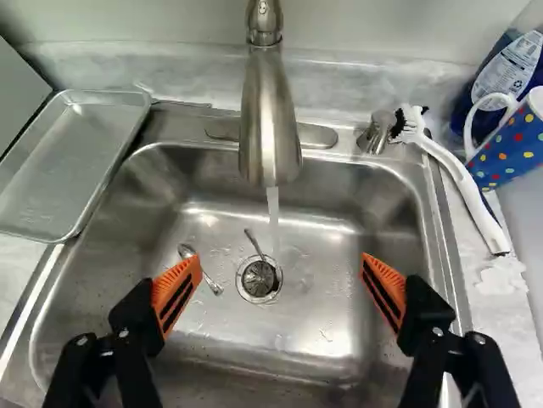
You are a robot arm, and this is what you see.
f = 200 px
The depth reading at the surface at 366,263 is 166 mm.
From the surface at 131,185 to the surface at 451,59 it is 617 mm.
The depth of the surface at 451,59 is 331 mm.
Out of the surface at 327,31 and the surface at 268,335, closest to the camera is the surface at 327,31.
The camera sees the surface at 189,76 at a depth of 397 mm.
